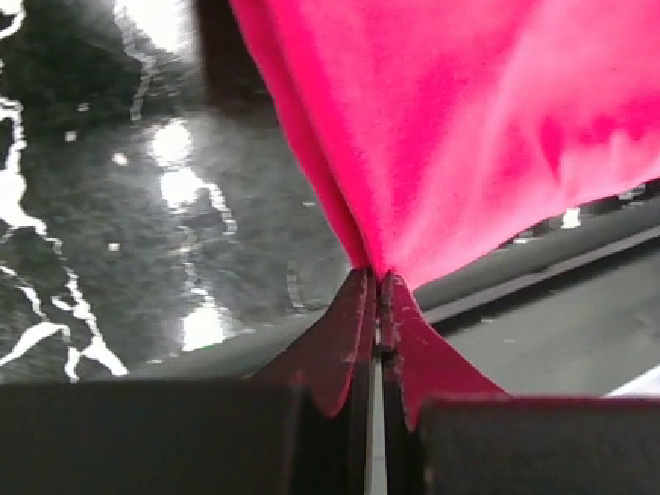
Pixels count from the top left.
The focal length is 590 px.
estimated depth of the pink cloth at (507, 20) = 19.1 centimeters
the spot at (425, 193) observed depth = 16.7 centimeters
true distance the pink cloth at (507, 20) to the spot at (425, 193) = 7.4 centimeters
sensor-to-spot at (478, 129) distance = 18.3 centimeters
